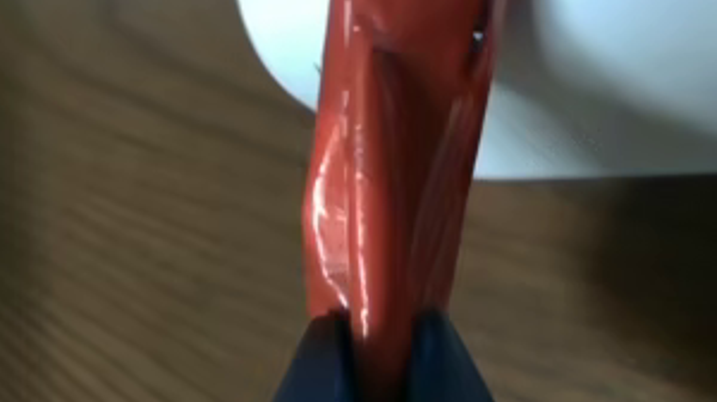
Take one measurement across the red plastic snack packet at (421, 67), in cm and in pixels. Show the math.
True size ≈ 2.0 cm
Opposite edges: (324, 56), (491, 76)
Apparent size = √((491 - 324)² + (76 - 56)²) = 168 px
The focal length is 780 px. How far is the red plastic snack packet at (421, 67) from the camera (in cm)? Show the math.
Depth = focal length × true size / apparent size = 780 × 2.0 / 168 = 9.3 cm
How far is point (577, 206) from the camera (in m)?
0.14
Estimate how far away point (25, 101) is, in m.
0.31
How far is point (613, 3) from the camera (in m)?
0.09
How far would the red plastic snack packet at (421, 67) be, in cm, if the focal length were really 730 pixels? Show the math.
Depth = focal length × true size / apparent size = 730 × 2.0 / 168 = 8.7 cm
